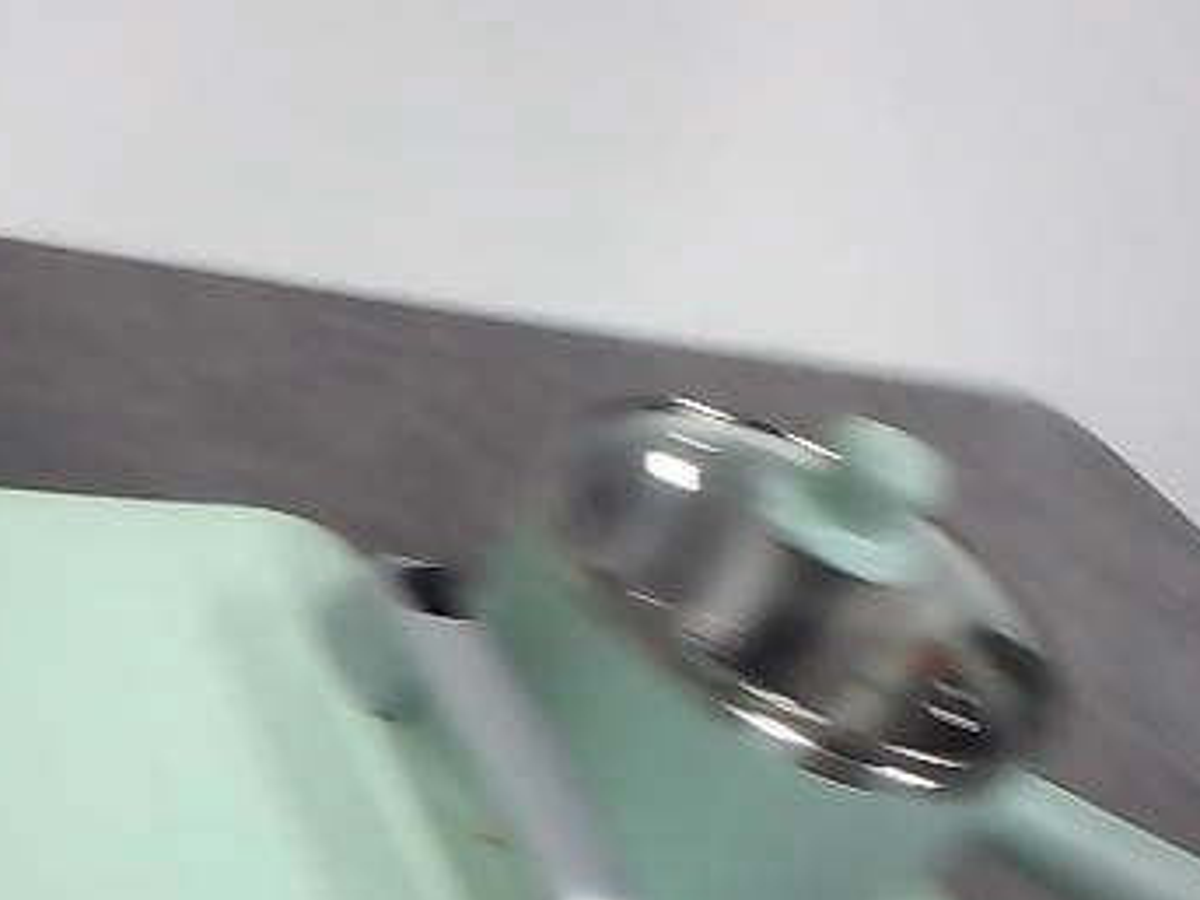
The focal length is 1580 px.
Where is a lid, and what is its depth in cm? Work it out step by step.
Position in the image: (778, 565)
Opposite edges: (587, 420), (1041, 723)
Apparent span = sqrt((1041 - 587)^2 + (723 - 420)^2) = 546 px
True span: about 15.0 cm
Depth = focal length * true span / apparent span = 1580 * 15.0 / 546 = 43.4 cm
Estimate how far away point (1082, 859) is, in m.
0.445
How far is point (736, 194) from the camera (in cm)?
89.1
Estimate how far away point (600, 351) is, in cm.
88.5
